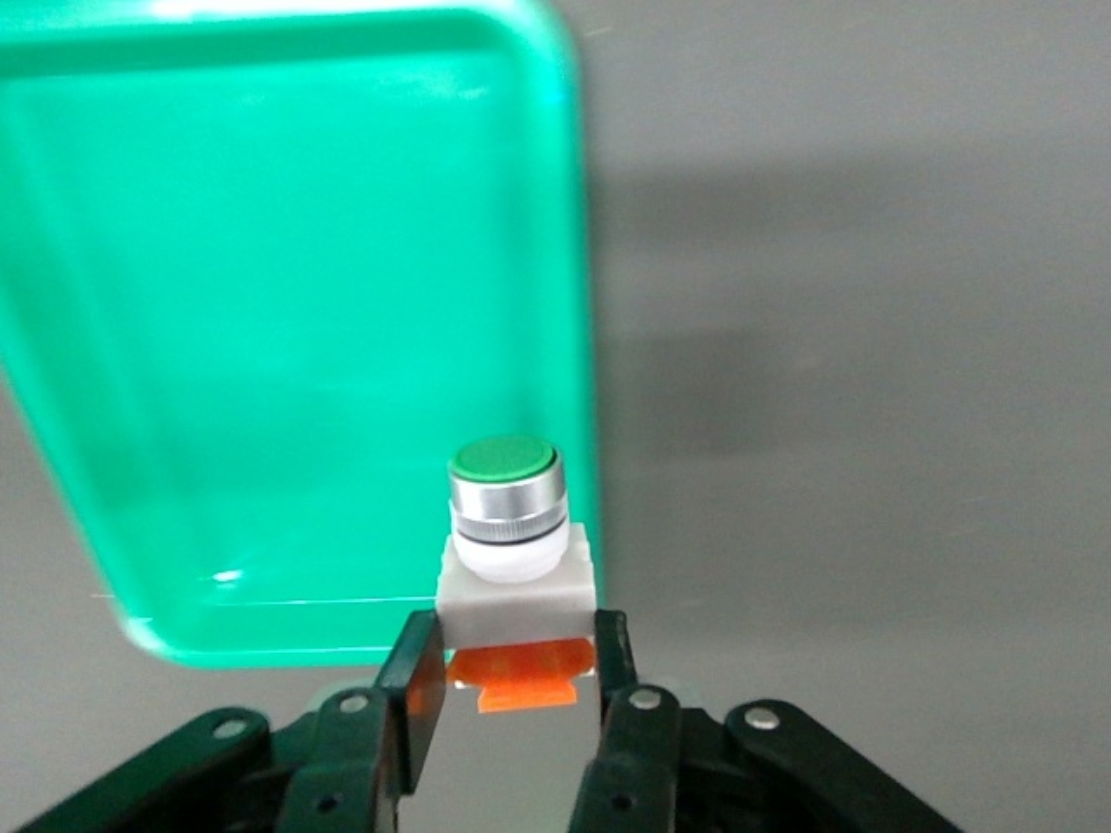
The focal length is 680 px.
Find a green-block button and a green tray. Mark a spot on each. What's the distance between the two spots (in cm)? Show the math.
Green-block button: pixel (499, 459), depth: about 15.7 cm
Green tray: pixel (295, 264), depth: about 31.1 cm
Offset in the image plane: about 13.6 cm
Depth offset = 31.1 - 15.7 = 15.4 cm
Total distance = sqrt(offset in the image plane^2 + depth offset^2) = sqrt(13.6^2 + 15.4^2) = 20.5 cm
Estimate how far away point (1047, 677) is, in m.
0.424
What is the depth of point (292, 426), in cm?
35.0
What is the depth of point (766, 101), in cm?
27.6
